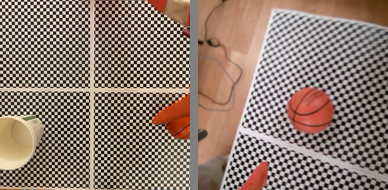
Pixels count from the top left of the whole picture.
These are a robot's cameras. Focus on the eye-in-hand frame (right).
width (the basketball at pixel (310, 110)) - 6cm
depth of the mat at pixel (365, 60) - 21cm
3D distance between the mat at pixel (365, 60) and the basketball at pixel (310, 110) - 13cm
